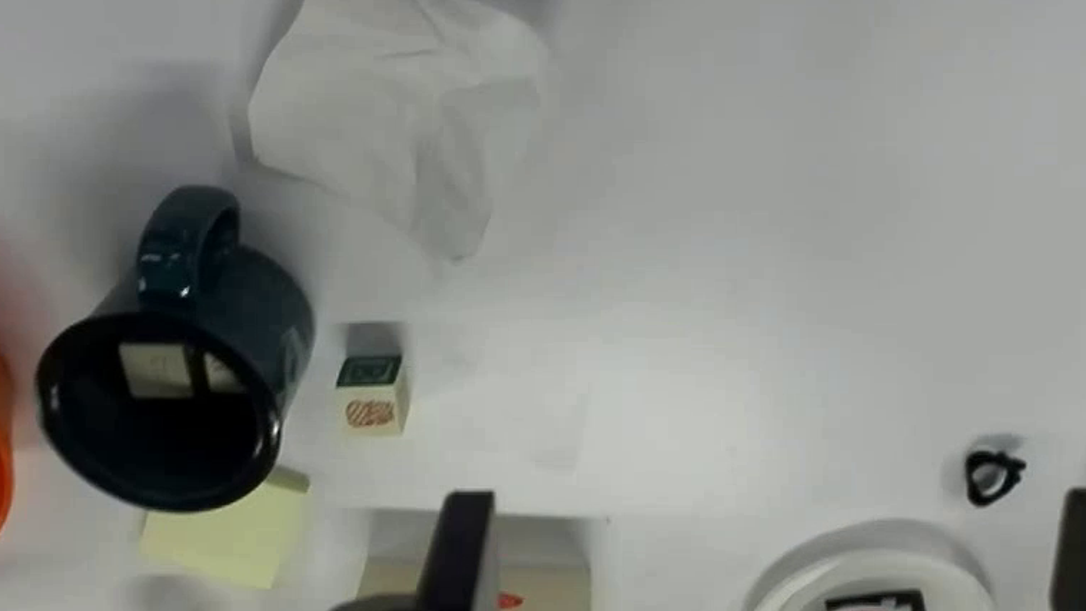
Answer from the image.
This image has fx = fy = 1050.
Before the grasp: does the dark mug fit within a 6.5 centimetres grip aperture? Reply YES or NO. NO.
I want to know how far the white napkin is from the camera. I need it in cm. Around 46.6 centimetres.
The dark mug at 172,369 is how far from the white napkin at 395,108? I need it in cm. Around 16.4 centimetres.
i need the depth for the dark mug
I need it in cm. Around 49.9 centimetres.
